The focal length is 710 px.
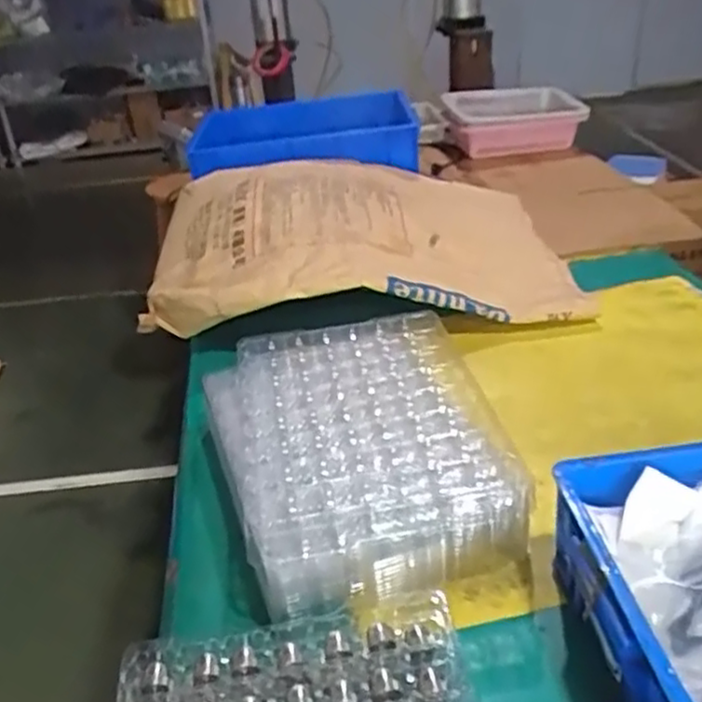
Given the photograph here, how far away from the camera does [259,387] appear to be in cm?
82.1

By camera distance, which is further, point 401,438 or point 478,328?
point 478,328

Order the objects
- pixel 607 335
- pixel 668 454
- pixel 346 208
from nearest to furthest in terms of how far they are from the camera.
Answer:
1. pixel 668 454
2. pixel 607 335
3. pixel 346 208

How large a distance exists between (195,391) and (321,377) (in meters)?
0.24

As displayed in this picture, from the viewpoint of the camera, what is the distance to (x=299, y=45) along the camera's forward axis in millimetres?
2137

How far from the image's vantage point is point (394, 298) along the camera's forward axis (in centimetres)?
100.1

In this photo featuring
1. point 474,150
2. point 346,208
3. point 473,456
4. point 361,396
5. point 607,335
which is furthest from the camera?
point 474,150

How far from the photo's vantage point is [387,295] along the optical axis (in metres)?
1.00

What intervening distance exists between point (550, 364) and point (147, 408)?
5.339 ft

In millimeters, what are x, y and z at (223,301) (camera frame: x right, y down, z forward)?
(-178, -70, 992)

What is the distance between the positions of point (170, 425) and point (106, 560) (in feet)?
1.78

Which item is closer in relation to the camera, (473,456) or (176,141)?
(473,456)

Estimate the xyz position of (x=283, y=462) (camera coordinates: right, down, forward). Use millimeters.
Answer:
(-66, 109, 695)

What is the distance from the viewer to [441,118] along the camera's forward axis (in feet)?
6.22

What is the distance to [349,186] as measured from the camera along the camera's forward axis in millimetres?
1229

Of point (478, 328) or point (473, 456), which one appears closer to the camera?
point (473, 456)

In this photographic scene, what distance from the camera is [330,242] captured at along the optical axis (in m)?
1.07

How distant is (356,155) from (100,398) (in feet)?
4.50

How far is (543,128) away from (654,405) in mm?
958

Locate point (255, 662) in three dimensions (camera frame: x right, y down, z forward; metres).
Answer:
(-0.074, 0.243, 0.552)

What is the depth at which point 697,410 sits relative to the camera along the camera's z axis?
33.93 inches

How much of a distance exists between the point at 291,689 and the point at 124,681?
0.419 ft

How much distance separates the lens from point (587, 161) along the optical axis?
1.57 metres
